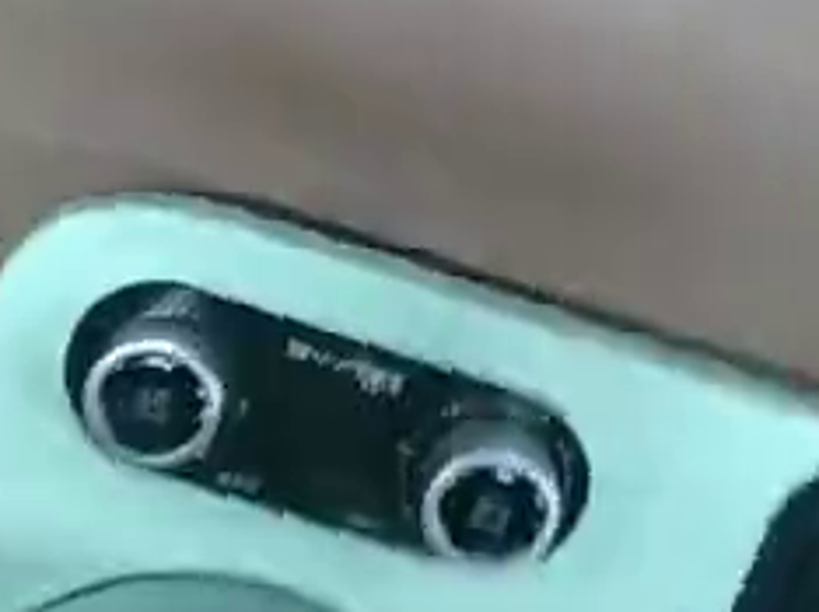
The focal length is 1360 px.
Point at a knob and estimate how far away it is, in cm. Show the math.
Location: (491, 484)
Edge pixels: (418, 489), (561, 489)
Apparent span = 561 - 418 = 143 px
Physical span ≈ 3.4 cm
Distance = focal length · physical span / apparent span = 1360 · 3.4 / 143 = 32.3 cm
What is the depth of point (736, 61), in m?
0.367
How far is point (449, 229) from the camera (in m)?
0.382
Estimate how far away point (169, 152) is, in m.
0.380
